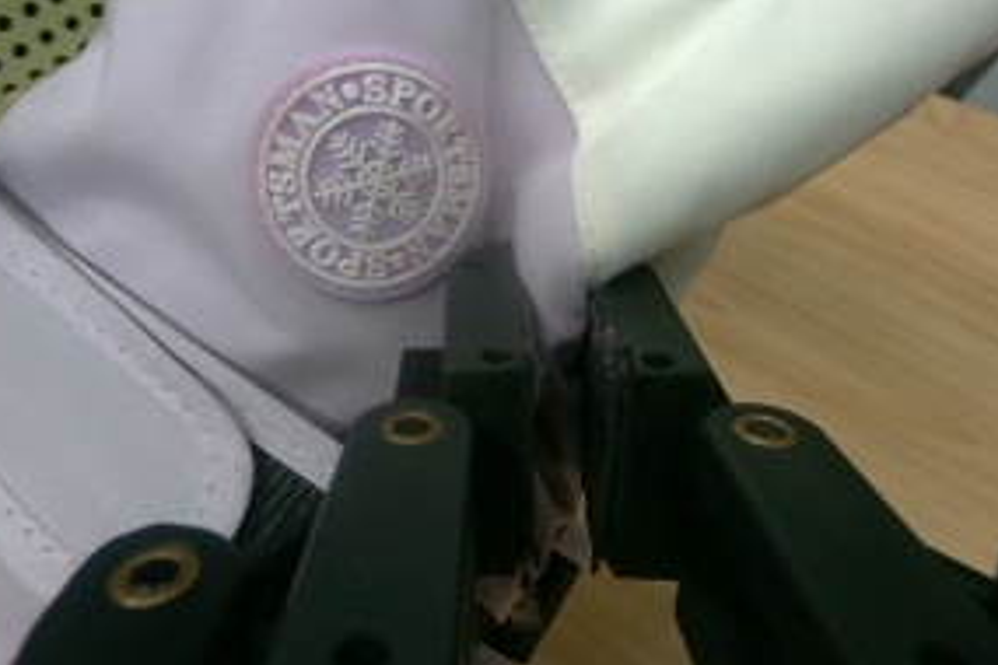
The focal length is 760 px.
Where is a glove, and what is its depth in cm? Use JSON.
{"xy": [435, 57], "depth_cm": 9.0}
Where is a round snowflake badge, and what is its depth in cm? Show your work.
Position in the image: (369, 145)
Edge pixels: (371, 57), (371, 295)
Apparent size = 295 - 57 = 238 px
Real size ≈ 2.9 cm
Depth = focal length × real size / apparent size = 760 × 2.9 / 238 = 9.3 cm
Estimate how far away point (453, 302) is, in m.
0.09
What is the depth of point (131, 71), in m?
0.09
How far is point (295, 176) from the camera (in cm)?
9.2
